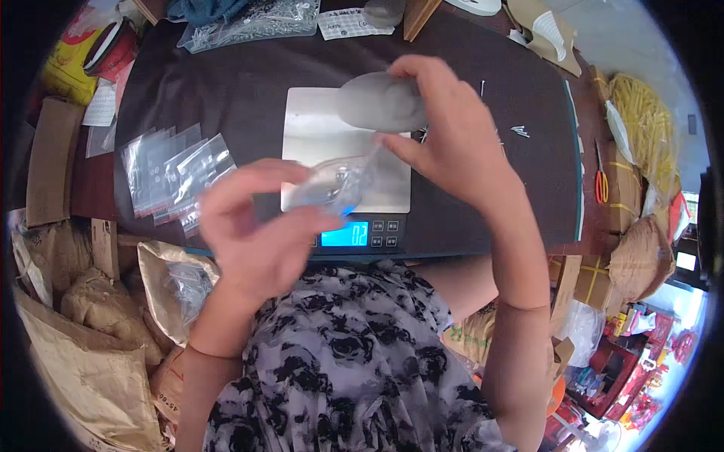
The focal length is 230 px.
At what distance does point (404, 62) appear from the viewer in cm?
14.1

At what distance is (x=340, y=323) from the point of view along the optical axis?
292 millimetres

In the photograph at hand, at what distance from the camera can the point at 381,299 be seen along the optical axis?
1.106 ft

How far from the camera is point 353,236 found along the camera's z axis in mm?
304

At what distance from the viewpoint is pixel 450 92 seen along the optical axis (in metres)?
0.131

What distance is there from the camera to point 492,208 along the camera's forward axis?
0.162 m

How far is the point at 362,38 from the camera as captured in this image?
0.279 meters

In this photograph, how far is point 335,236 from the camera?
0.990ft

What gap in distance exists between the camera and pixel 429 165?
0.169 metres
